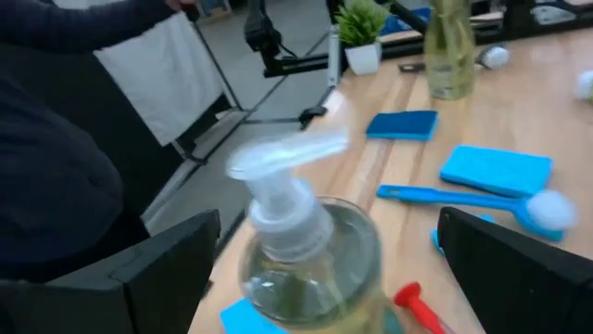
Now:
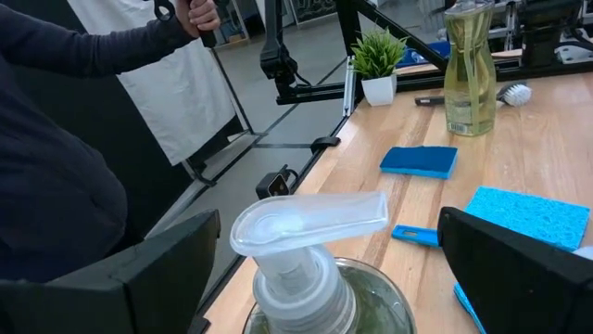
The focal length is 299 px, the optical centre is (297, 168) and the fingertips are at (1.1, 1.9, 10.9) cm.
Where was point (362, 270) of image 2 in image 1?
[343, 207]
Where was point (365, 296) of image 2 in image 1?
[342, 225]
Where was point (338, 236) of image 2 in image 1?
[314, 155]
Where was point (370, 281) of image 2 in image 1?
[349, 216]
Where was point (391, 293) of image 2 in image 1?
[365, 226]
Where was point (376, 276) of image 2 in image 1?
[355, 212]
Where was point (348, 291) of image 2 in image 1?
[327, 218]
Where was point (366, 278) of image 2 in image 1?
[346, 214]
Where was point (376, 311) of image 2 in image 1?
[350, 237]
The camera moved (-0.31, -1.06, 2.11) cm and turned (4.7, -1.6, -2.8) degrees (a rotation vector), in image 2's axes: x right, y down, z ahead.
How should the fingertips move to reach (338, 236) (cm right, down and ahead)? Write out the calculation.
In image 1: (314, 155)
Lens distortion: small
Without the rotation = (314, 155) rotated by (-4.7, 1.6, 2.8) degrees = (322, 181)
Parallax in y = 181 - 236 = -55 px
Pixels from centre = 181 - 168 = 13 px
Depth = (focal length * move down - pixels from centre * move ahead) / parallax = (299 * (-1.06) - 13 * 2.11) / (-55) = (-316.94 - 27.43) / (-55) = -344.37 / (-55) = 6.3 cm
Right of the camera = (x - centre x) * depth / focal length = (338 - 297) * 6.3 / 299 = 0.9 cm
Down from the camera = (y - centre y) * depth / focal length = (236 - 168) * 6.3 / 299 = 1.4 cm
Offset = (right, down, depth) - fingertips = (0.9, 1.4, 6.3) - (1.1, 1.9, 10.9) = (-0.2, -0.5, -4.6) cm
Between the fingers? no
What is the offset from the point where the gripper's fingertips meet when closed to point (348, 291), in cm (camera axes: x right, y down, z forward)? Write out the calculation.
In image 1: (327, 218)
Lens distortion: small
Without the rotation = (327, 218) rotated by (-4.7, 1.6, 2.8) degrees = (333, 245)
Parallax in y = 245 - 291 = -46 px
Pixels from centre = 245 - 168 = 77 px
Depth = (focal length * move down - pixels from centre * move ahead) / parallax = (299 * (-1.06) - 77 * 2.11) / (-46) = (-316.94 - 162.47) / (-46) = -479.41 / (-46) = 10.4 cm
Right of the camera = (x - centre x) * depth / focal length = (348 - 297) * 10.4 / 299 = 1.8 cm
Down from the camera = (y - centre y) * depth / focal length = (291 - 168) * 10.4 / 299 = 4.3 cm
Offset = (right, down, depth) - fingertips = (1.8, 4.3, 10.4) - (1.1, 1.9, 10.9) = (0.7, 2.4, -0.5) cm
Between the fingers? no
